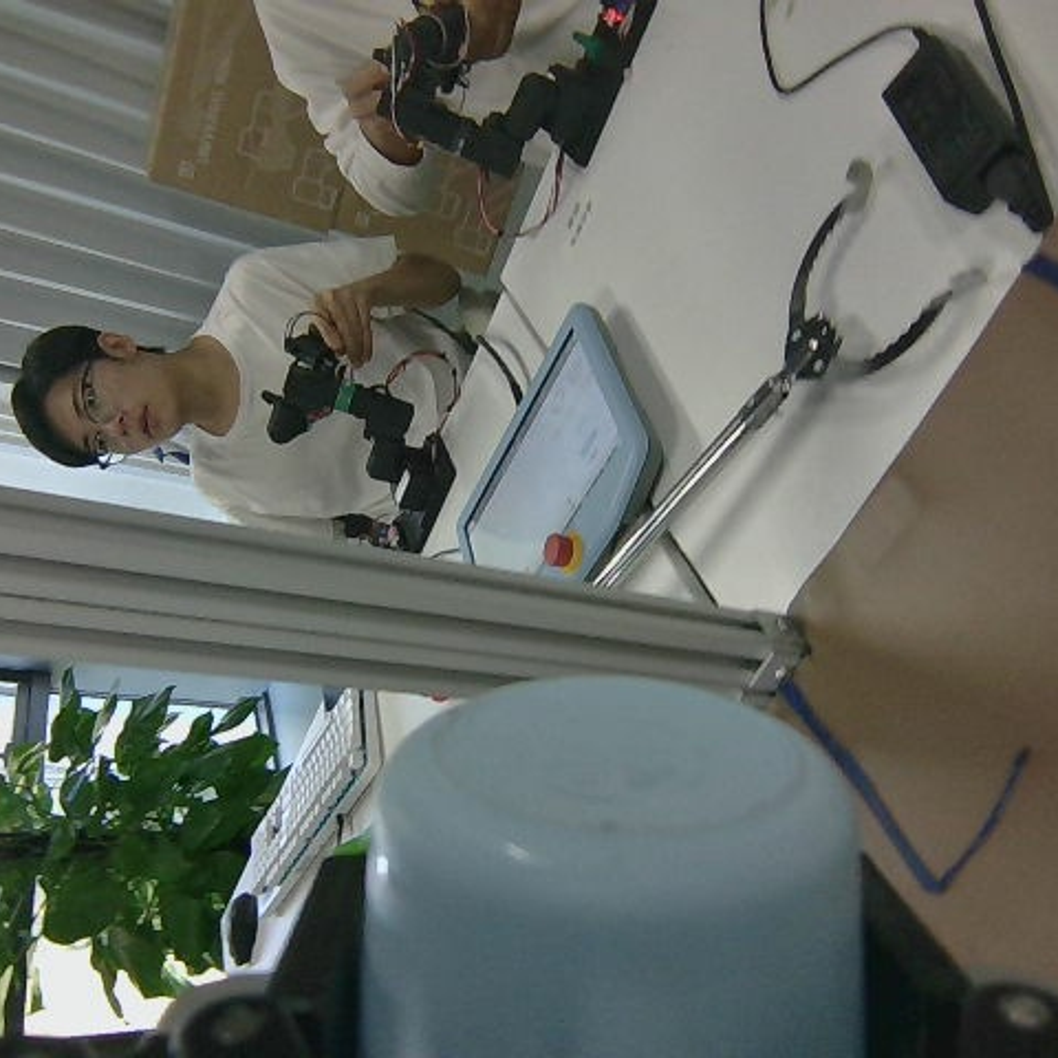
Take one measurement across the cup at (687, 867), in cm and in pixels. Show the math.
Actual span ≈ 5.6 cm
Edges: (369, 867), (860, 867)
Span in pixels = 860 - 369 = 491 px
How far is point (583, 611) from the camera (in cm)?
52.2
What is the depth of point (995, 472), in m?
0.485
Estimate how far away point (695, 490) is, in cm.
76.4
